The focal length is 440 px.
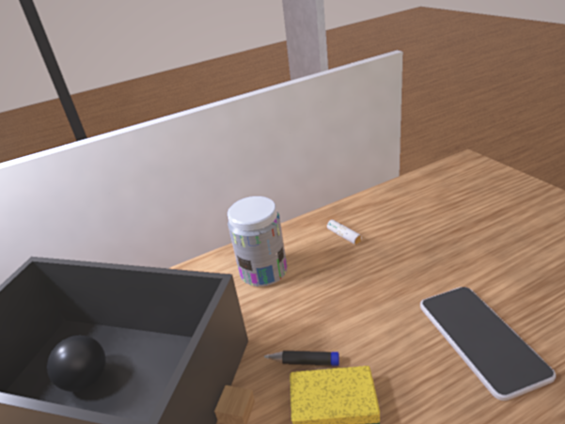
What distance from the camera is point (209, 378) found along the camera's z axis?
1.558 feet

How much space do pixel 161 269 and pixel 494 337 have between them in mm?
418

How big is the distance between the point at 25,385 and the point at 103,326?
0.118 m

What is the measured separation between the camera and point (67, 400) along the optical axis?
0.544 metres

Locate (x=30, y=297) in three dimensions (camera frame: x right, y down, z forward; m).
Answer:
(-0.344, 0.117, 0.599)

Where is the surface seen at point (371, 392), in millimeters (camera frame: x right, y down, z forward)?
(97, 196, 481)

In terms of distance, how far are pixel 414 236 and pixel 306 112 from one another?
0.414m

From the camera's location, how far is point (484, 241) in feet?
2.308

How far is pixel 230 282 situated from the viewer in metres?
0.523

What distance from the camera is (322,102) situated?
1014mm

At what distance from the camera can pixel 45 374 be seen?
0.582 metres

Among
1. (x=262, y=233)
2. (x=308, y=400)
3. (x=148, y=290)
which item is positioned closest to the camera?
(x=308, y=400)

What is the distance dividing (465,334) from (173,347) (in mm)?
378

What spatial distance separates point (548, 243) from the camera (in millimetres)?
681

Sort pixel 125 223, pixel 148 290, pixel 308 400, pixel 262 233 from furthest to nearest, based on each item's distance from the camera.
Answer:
pixel 125 223 → pixel 262 233 → pixel 148 290 → pixel 308 400

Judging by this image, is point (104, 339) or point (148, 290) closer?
point (148, 290)

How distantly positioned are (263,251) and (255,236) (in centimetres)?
3.0

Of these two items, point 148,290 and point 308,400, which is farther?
point 148,290

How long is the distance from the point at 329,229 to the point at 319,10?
1.989 metres

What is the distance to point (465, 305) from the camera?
1.933 ft

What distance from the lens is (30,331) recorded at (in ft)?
1.973

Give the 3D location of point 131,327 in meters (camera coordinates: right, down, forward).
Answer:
(-0.217, 0.165, 0.630)

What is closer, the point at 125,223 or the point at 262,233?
the point at 262,233
